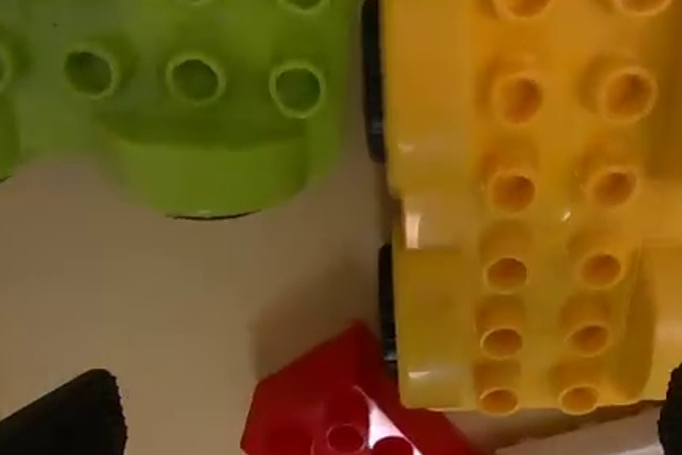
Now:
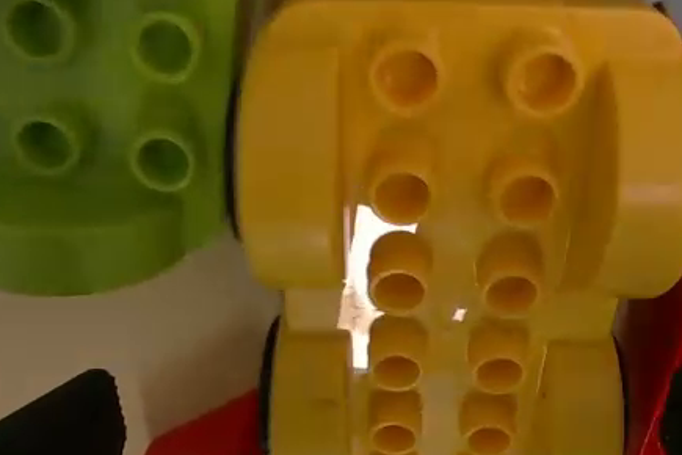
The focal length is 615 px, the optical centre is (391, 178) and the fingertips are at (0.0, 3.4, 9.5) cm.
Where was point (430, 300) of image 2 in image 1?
[538, 201]
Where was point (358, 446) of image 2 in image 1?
[470, 353]
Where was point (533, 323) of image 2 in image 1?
[629, 220]
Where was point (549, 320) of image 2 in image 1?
[644, 215]
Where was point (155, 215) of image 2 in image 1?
[286, 144]
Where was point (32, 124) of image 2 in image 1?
[184, 61]
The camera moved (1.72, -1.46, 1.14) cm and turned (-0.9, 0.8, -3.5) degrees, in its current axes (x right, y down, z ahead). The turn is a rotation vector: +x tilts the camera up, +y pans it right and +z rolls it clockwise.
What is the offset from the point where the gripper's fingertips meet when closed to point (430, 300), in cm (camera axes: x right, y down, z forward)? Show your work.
Same point in image 1: (538, 201)
Lens distortion: small
With the camera's turn undone = (538, 201) rotated by (0.9, -0.8, 3.5) degrees = (528, 200)
Disparity in y = 200 - 300 = -100 px
Pixels from centre = 200 - 178 = 22 px
Depth = (focal length · move down - pixels from centre · move ahead) / disparity = (615 · (-1.46) - 22 · 1.14) / (-100) = (-897.9 - 25.08) / (-100) = -922.98 / (-100) = 9.2 cm
Right of the camera = (x - centre x) · depth / focal length = (430 - 391) · 9.2 / 615 = 0.6 cm
Down from the camera = (y - centre y) · depth / focal length = (300 - 178) · 9.2 / 615 = 1.8 cm
Offset = (right, down, depth) - fingertips = (0.6, 1.8, 9.2) - (0.0, 3.4, 9.5) = (0.6, -1.6, -0.3) cm
If I closed now, would that point be between the fingertips? maybe
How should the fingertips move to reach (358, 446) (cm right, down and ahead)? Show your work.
Same point in image 1: (470, 353)
Lens distortion: small
With the camera's turn undone = (470, 353) rotated by (0.9, -0.8, 3.5) degrees = (451, 347)
Disparity in y = 347 - 446 = -99 px
Pixels from centre = 347 - 178 = 169 px
Depth = (focal length · move down - pixels from centre · move ahead) / disparity = (615 · (-1.46) - 169 · 1.14) / (-99) = (-897.9 - 192.66) / (-99) = -1090.56 / (-99) = 11.0 cm
Right of the camera = (x - centre x) · depth / focal length = (358 - 391) · 11.0 / 615 = -0.6 cm
Down from the camera = (y - centre y) · depth / focal length = (446 - 178) · 11.0 / 615 = 4.8 cm
Offset = (right, down, depth) - fingertips = (-0.6, 4.8, 11.0) - (0.0, 3.4, 9.5) = (-0.6, 1.4, 1.5) cm
If I closed now, would that point be between the fingertips? no
